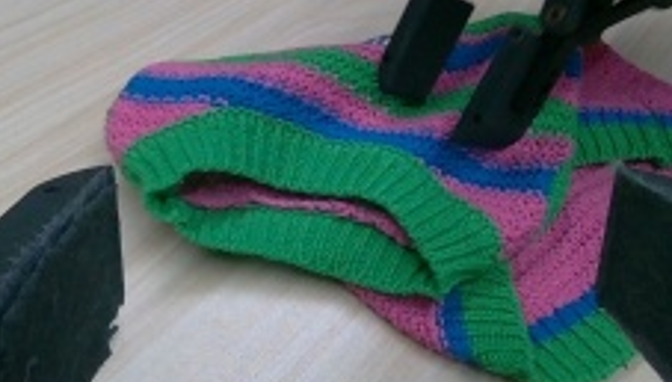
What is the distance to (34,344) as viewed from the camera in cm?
6.9

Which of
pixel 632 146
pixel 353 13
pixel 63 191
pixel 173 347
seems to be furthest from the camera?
pixel 353 13

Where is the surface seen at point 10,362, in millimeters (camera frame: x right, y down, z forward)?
(-33, 17, 64)

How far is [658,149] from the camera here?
0.238 meters

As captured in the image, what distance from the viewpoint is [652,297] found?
0.292ft

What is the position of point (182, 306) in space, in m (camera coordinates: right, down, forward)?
(-0.049, 0.036, 0.202)

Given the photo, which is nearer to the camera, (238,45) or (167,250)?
(167,250)

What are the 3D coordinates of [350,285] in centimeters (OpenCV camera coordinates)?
(0.4, 3.0, 20.5)

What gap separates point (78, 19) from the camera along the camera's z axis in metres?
0.308

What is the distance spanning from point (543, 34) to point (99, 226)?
14.8 centimetres

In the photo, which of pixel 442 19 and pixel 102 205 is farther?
pixel 442 19

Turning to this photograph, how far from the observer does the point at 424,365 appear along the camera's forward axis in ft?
0.629

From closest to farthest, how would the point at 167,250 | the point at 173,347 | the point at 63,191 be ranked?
1. the point at 63,191
2. the point at 173,347
3. the point at 167,250

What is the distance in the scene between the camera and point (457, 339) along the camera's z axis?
191mm

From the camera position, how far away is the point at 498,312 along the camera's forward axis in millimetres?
192

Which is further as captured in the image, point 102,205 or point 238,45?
point 238,45

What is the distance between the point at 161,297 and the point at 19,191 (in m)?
0.075

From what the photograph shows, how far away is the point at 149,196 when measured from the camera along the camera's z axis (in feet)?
0.668

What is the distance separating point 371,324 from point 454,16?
10.9 cm

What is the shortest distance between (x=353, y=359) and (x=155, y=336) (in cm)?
6.0

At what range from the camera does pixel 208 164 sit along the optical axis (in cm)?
20.4

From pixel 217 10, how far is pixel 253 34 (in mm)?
28

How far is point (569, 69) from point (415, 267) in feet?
0.355
